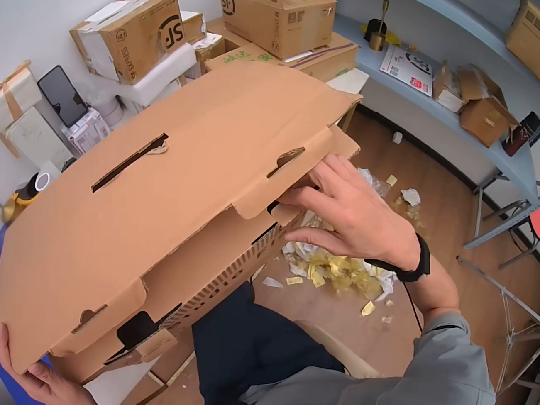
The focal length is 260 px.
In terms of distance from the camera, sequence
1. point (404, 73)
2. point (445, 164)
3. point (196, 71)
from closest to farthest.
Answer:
point (196, 71) → point (404, 73) → point (445, 164)

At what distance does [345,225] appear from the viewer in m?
0.252

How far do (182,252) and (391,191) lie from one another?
140.9cm

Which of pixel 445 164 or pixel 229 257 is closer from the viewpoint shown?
pixel 229 257

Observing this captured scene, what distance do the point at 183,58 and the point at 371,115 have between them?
4.642 feet

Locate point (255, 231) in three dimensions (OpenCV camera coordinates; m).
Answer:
(-0.017, 0.033, 0.287)

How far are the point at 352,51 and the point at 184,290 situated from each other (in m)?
0.811

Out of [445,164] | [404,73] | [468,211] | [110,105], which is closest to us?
[110,105]

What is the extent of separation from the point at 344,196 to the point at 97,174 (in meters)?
0.285

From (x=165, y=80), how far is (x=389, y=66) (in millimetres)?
868

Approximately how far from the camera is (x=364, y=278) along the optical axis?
3.581ft

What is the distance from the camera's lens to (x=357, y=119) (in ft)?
5.270

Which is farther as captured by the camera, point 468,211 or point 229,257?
point 468,211

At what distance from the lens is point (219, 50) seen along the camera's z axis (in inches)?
25.62

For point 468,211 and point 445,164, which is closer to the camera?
point 468,211

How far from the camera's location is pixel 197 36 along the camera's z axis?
610 mm

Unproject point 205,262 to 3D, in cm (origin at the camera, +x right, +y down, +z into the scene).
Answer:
(-6.8, 6.4, 26.2)

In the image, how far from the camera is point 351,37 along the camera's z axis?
1.017 meters

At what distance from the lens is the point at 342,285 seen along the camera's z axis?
1075mm

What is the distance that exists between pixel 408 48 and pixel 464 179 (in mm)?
835

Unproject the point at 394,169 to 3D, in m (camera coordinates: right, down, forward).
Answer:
(0.804, -0.212, 1.502)

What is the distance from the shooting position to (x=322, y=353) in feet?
1.704

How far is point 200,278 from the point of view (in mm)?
256
